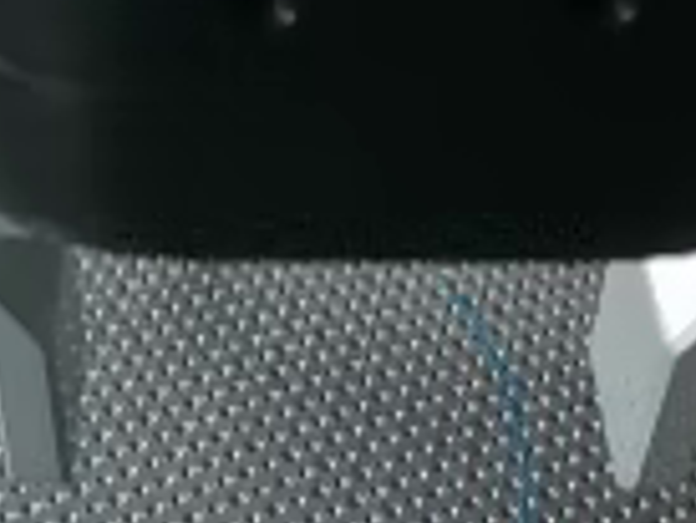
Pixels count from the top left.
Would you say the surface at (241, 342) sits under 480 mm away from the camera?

No

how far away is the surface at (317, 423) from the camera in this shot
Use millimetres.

846

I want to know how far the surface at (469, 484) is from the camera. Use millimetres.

831

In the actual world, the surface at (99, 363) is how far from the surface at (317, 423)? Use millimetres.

127

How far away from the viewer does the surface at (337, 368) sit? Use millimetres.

881

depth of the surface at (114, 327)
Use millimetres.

876

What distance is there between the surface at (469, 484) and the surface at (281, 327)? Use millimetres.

149

